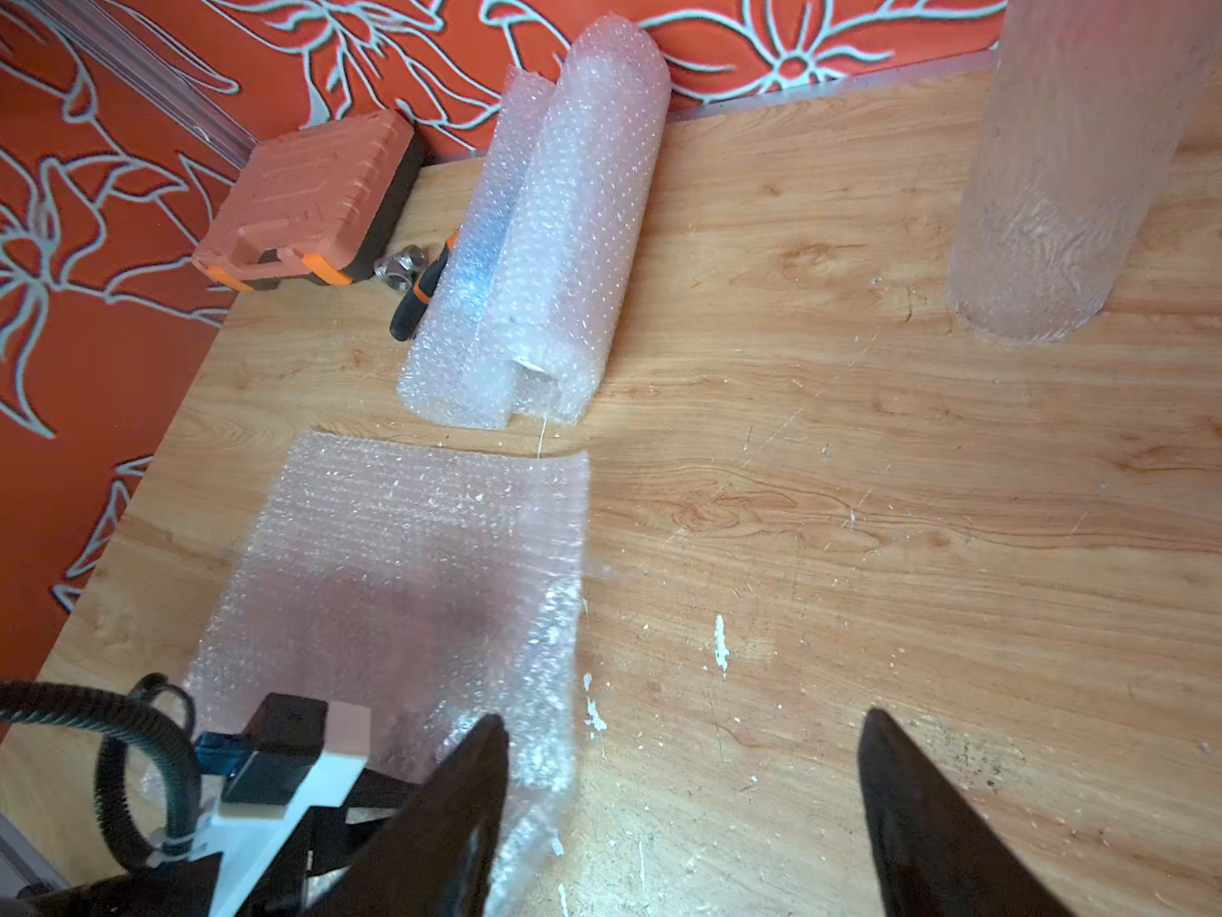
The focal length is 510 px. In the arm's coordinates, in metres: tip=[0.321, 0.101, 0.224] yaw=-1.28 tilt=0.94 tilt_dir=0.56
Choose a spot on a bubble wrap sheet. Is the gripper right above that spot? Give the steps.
Bubble wrap sheet: at (515, 354)
Spot straight below the gripper: (823, 716)
Error right in the picture ≈ -0.171 m
Error up in the picture ≈ 0.202 m
Picture right, in the arm's axes = (cos(yaw), sin(yaw)) = (cos(-1.28), sin(-1.28)) = (0.287, -0.958)
Picture up, in the arm's axes = (-sin(yaw), cos(yaw)) = (0.958, 0.287)
Move = error right × picture right + error up × picture up = -0.171 × (0.287, -0.958) + 0.202 × (0.958, 0.287) = (0.144, 0.222) m
New position = tip + move = (0.321, 0.101) + (0.144, 0.222) = (0.465, 0.323) m
Distance to move = √(0.144² + 0.222²) = 0.265 m
Lined up (within 0.02 m)? 0.265 ≥ 0.02, so no
